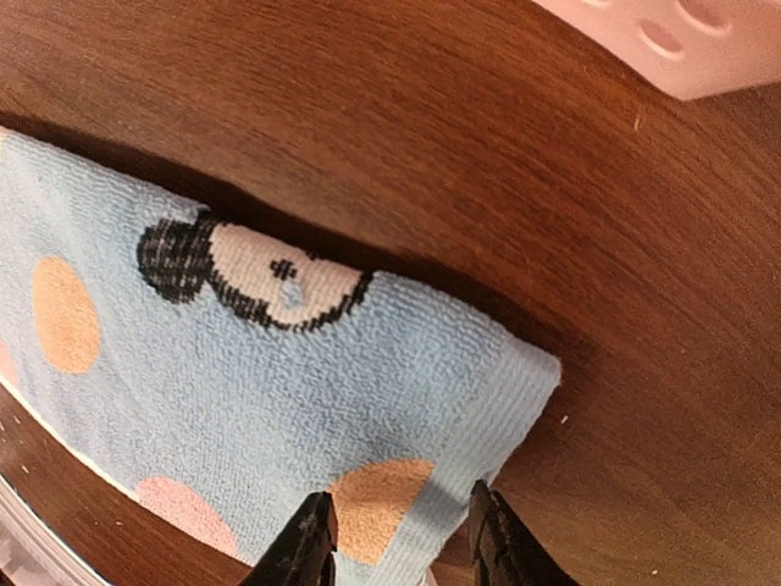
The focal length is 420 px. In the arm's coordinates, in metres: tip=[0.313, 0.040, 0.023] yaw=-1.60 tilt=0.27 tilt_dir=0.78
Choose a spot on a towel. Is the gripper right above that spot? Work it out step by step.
Towel: pixel (228, 372)
Spot straight below the gripper: (406, 499)
Error right in the image ≈ -0.043 m
Error up in the image ≈ 0.034 m
Image right, in the arm's axes = (cos(yaw), sin(yaw)) = (cos(-1.60), sin(-1.60)) = (-0.029, -1.000)
Image up, in the arm's axes = (-sin(yaw), cos(yaw)) = (1.000, -0.029)
Move = error right × image right + error up × image up = -0.043 × (-0.029, -1.000) + 0.034 × (1.000, -0.029) = (0.035, 0.042) m
Target = tip + move = (0.313, 0.040) + (0.035, 0.042) = (0.348, 0.082) m
Distance to move = √(0.035² + 0.042²) = 0.055 m
Lined up (within 0.02 m)? 0.055 ≥ 0.02, so no
